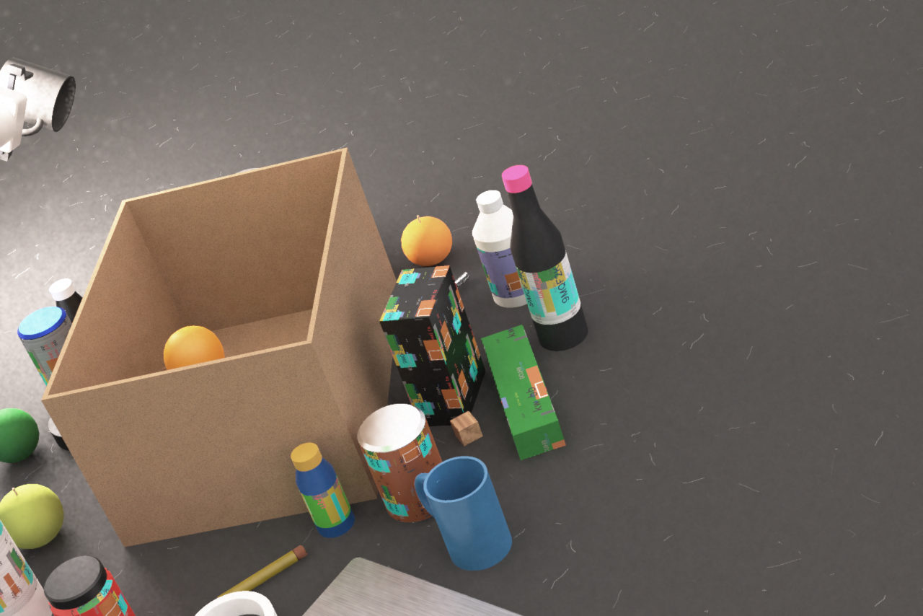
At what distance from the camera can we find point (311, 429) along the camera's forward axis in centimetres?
157.8

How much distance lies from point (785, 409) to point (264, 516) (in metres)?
0.58

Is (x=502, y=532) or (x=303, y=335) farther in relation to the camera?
(x=303, y=335)

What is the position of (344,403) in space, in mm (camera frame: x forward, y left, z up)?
(1584, 124, -101)

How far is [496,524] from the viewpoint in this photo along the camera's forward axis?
1485 mm

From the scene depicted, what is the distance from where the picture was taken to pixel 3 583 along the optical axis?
1563 mm

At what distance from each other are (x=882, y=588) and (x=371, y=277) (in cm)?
74.0

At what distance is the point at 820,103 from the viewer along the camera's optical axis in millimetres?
2042

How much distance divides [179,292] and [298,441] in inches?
17.88

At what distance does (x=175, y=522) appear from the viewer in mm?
1662

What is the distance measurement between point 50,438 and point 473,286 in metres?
0.57

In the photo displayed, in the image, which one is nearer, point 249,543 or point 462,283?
point 249,543

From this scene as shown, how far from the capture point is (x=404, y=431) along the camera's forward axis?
1.53m

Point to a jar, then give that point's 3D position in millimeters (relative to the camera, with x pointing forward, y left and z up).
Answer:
(84,590), at (1491, 376, -282)

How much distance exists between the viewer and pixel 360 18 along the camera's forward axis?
107.32 inches

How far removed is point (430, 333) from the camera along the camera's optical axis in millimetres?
1620

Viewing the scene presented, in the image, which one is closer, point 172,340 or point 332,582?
point 332,582

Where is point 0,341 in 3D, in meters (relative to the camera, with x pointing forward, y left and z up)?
(2.139, 0.660, -0.048)

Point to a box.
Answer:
(523, 393)
